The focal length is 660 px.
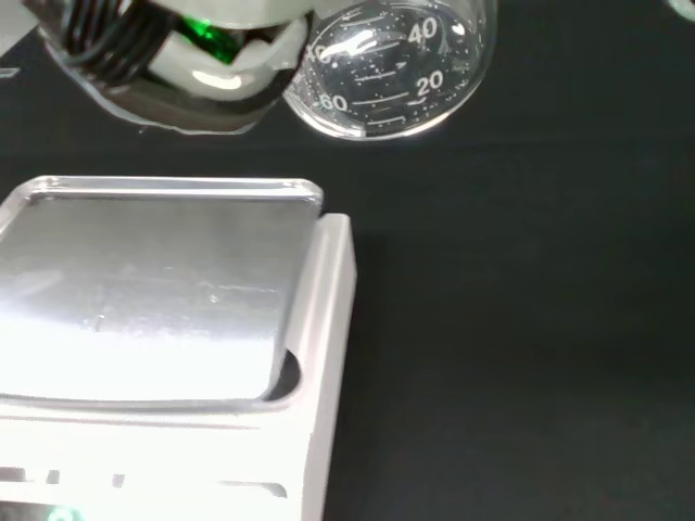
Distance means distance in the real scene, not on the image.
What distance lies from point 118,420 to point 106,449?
13 millimetres

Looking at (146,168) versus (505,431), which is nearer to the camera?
(505,431)

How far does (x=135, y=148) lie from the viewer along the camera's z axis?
1.879 ft

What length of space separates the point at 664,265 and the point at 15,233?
15.14 inches

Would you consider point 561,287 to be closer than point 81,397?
No

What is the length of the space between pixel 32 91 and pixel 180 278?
0.45 metres

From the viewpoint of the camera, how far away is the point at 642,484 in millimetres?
309

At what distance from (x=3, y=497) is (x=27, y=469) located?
14 mm

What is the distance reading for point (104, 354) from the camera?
0.30 meters

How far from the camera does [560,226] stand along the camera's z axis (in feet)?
1.49

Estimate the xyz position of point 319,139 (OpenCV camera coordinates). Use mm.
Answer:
(-26, -104, 563)

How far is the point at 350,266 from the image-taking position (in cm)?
39.4

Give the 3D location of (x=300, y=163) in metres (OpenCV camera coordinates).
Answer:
(-0.041, -0.080, 0.538)

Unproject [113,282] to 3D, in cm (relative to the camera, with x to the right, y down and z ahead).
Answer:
(-11.9, 1.1, 33.5)

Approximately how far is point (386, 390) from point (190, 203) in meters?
0.15

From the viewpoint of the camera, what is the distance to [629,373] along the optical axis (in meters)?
0.36

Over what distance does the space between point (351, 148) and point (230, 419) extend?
0.32 metres

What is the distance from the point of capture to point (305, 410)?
0.29 m

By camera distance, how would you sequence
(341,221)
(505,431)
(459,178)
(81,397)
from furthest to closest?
(459,178) → (341,221) → (505,431) → (81,397)

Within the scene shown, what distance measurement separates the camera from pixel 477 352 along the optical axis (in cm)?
37.6

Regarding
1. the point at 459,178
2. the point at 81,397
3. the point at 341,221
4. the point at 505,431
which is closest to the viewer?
the point at 81,397

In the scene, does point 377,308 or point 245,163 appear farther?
point 245,163

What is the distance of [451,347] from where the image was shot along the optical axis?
379 millimetres
